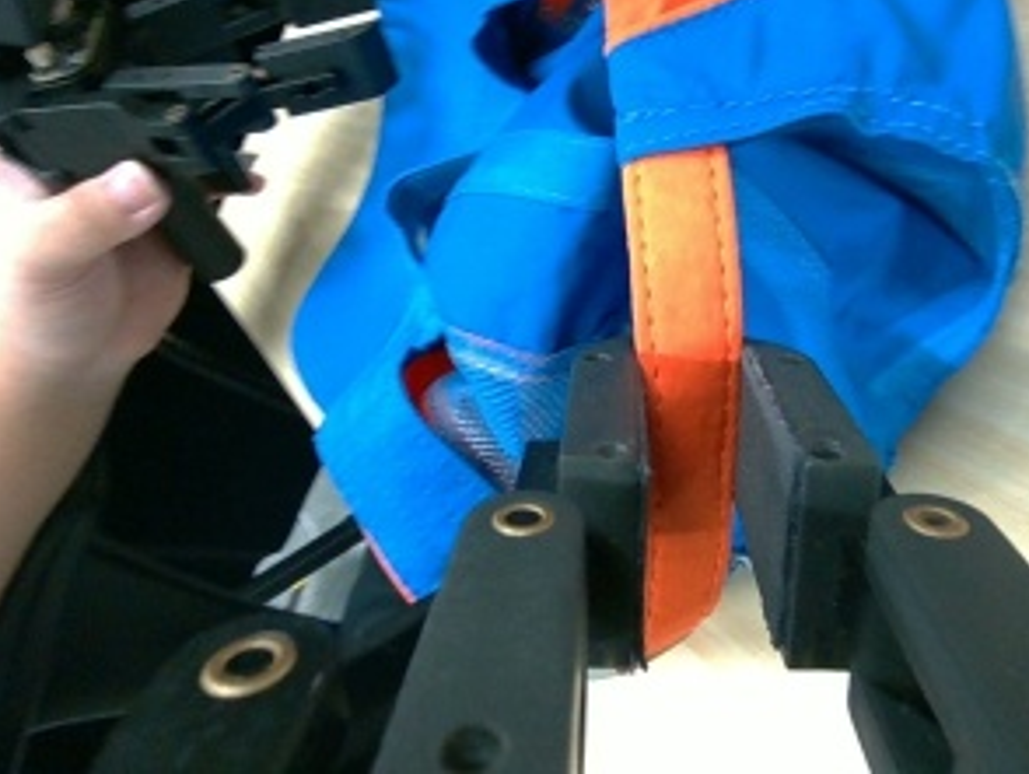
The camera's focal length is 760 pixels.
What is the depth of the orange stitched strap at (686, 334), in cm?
11.4
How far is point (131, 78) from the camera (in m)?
0.238
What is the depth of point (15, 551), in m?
0.335
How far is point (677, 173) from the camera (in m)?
0.114
